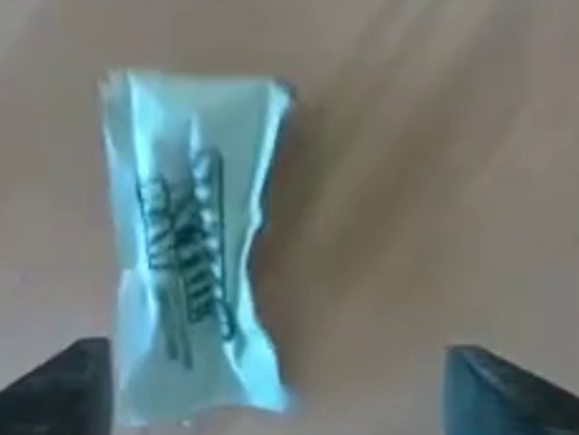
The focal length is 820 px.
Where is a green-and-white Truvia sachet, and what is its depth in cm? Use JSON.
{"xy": [192, 124], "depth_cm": 13.4}
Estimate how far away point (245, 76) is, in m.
0.138
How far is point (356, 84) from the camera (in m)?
0.138
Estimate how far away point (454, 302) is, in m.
0.147
